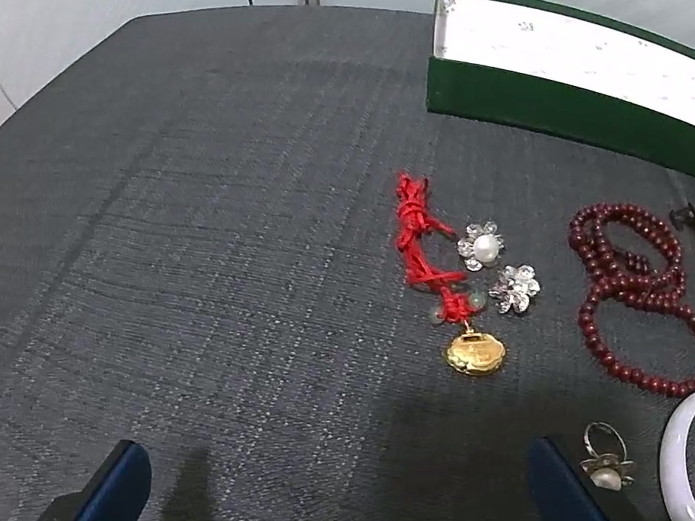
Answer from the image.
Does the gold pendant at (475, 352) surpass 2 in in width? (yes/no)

no

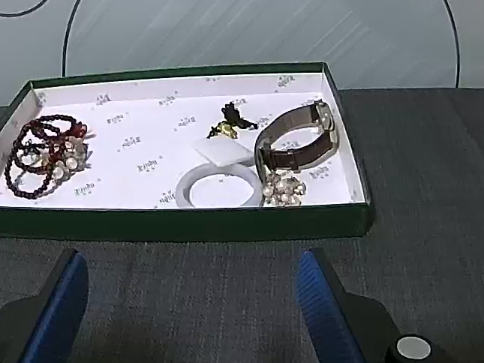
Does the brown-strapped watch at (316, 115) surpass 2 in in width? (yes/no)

yes

